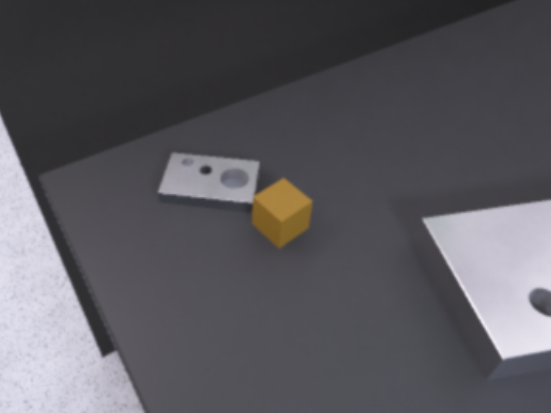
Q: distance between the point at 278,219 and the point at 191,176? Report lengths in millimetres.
102
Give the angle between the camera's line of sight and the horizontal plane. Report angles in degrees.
48
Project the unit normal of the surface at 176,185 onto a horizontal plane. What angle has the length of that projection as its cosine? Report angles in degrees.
89
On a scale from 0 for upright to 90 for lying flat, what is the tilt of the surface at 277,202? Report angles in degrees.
90
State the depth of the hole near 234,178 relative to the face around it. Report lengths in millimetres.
12
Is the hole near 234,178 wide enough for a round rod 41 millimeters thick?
no
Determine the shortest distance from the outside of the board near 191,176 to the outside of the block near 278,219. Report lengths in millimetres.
9
